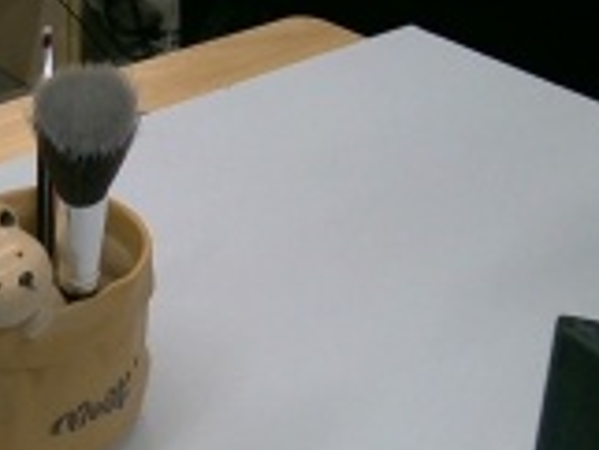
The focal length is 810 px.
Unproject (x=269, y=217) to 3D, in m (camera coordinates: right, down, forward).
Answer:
(-0.017, -0.003, 0.425)

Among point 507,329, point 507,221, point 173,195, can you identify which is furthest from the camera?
point 507,221

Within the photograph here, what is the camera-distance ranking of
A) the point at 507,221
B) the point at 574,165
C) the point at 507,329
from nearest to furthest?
the point at 507,329, the point at 507,221, the point at 574,165

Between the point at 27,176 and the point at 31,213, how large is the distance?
0.513 ft

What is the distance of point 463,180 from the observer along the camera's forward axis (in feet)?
1.595

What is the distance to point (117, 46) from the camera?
196.0 centimetres

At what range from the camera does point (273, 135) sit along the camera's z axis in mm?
500

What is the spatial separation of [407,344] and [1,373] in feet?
0.621

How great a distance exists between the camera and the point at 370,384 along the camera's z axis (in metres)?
0.335

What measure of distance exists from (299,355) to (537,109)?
307mm

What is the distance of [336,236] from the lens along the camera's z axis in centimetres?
42.0

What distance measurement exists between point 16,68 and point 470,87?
5.040 ft

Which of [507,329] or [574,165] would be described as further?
[574,165]

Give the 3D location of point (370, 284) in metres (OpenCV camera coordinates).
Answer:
(0.031, 0.028, 0.391)

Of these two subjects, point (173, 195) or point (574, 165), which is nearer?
point (173, 195)

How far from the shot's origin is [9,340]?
0.711ft

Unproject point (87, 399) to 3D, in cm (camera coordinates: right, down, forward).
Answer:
(-6.7, 5.5, 24.7)

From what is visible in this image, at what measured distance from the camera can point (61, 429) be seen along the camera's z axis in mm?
243

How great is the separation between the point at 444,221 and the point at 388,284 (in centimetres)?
6.9

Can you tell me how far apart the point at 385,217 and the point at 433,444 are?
15.5 cm

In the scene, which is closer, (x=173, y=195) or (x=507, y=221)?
(x=173, y=195)

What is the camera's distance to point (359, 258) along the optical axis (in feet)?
1.333

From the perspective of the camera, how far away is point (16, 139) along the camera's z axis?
488 mm
